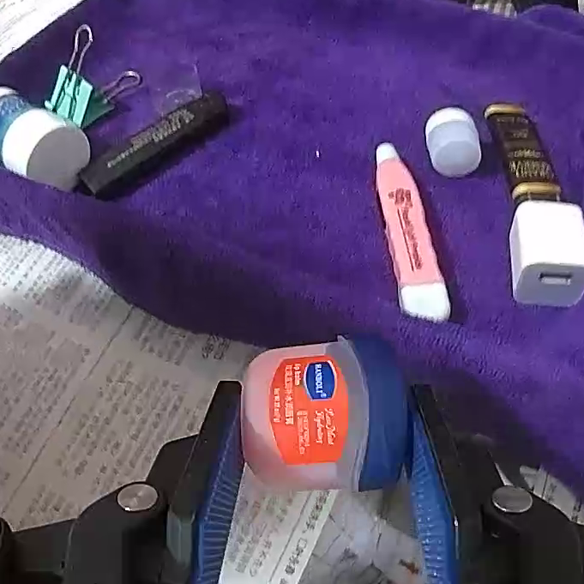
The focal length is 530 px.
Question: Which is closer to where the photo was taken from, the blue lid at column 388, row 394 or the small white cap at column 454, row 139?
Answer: the blue lid

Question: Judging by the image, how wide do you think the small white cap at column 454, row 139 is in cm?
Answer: around 2.3 cm

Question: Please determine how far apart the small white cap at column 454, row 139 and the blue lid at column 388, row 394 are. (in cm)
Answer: around 13.9 cm

